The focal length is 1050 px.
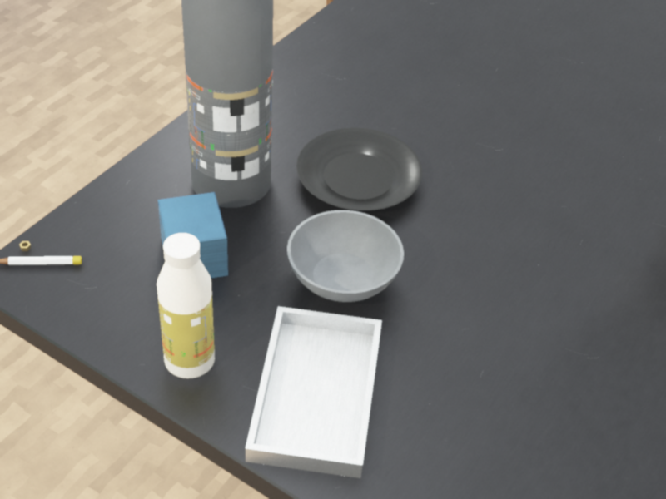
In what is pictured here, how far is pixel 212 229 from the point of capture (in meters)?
1.038

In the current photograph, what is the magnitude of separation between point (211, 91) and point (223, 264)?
171 mm

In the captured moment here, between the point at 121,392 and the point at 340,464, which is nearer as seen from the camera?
the point at 340,464

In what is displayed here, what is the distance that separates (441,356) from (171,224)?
294mm

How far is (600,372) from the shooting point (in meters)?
1.008

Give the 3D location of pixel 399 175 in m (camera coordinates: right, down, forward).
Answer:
(0.074, -0.084, 1.184)

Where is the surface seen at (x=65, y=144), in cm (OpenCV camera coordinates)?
(-55.8, -21.9, 219.3)

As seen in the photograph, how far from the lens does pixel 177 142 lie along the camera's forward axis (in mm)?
1215

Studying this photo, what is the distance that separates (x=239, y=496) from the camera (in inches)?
64.09

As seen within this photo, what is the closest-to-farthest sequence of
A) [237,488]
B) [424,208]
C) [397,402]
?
[397,402] → [424,208] → [237,488]

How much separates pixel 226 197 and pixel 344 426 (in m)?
0.311

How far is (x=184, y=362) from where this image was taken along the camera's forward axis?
96.1 centimetres

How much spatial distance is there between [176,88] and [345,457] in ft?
5.193

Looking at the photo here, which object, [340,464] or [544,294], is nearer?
[340,464]

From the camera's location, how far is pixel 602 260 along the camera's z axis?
111.5 centimetres

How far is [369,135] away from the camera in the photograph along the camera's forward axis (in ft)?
4.002

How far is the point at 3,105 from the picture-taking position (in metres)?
2.273

